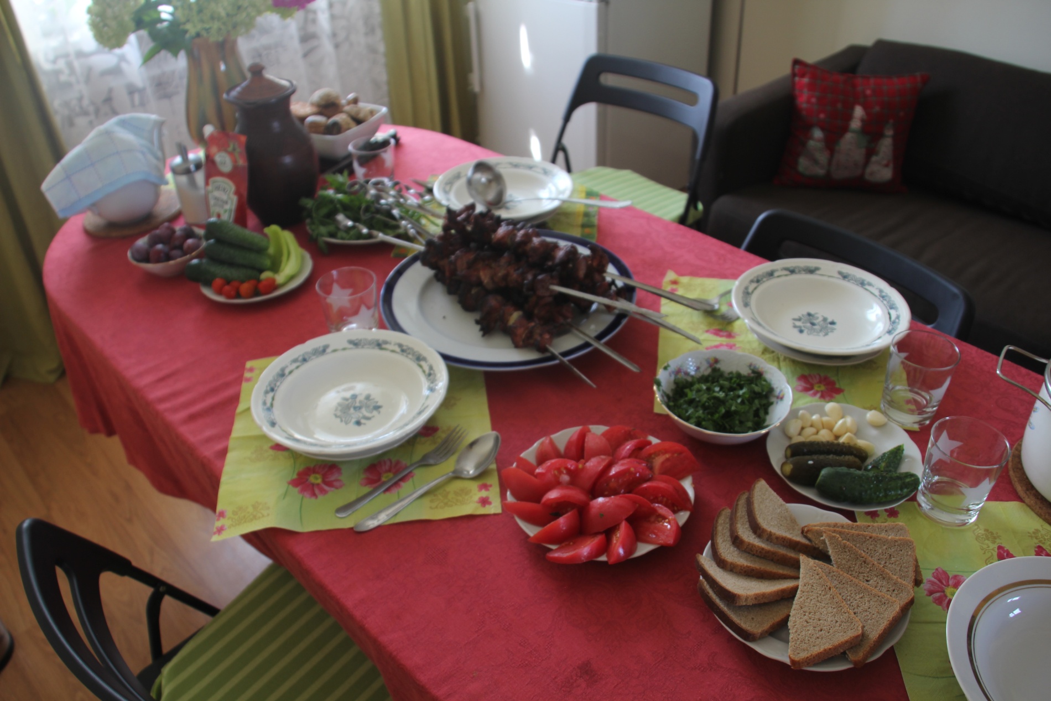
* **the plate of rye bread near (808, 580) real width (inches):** 7.6
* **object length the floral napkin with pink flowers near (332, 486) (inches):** 11.8
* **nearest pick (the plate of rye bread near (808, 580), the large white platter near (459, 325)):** plate of rye bread
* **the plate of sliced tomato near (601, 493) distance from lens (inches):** 35.7
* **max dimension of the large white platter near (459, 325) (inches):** 12.3
